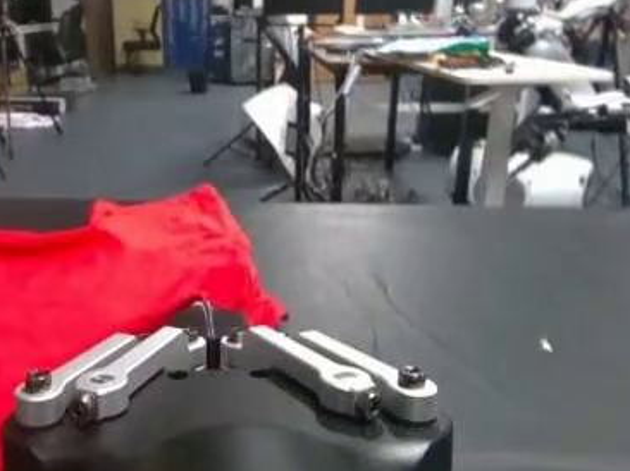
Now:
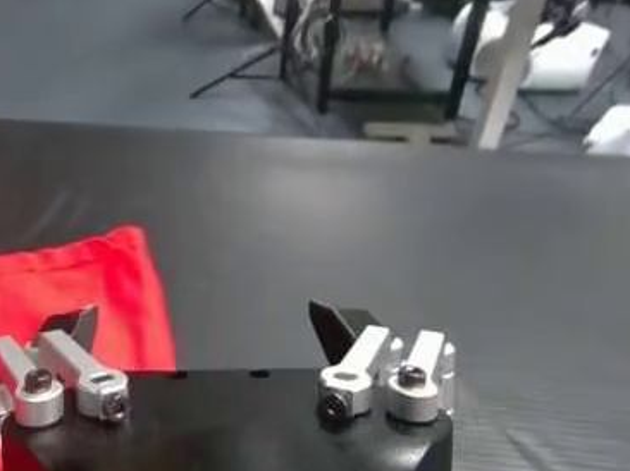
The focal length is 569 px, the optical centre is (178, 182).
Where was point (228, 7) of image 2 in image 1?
[245, 152]
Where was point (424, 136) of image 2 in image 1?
hidden
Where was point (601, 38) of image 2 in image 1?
[585, 168]
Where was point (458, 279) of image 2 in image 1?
[397, 267]
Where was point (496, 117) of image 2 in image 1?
hidden
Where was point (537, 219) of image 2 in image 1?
[452, 239]
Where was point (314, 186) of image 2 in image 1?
[307, 227]
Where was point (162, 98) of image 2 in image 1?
hidden
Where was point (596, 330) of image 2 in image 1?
[477, 286]
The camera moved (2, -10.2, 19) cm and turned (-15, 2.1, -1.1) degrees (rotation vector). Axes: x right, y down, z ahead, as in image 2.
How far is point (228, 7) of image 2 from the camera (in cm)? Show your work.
Same point in image 1: (245, 152)
Lens distortion: small
Corrected for the turn = (245, 152) rotated by (15, -2.1, 1.1) degrees = (229, -1)
Disparity in y = -1 - 7 = -8 px, too small to triangulate
Depth: about 332.5 cm
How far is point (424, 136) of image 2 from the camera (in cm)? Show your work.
Same point in image 1: hidden, so can't triangulate
Depth: about 196.9 cm
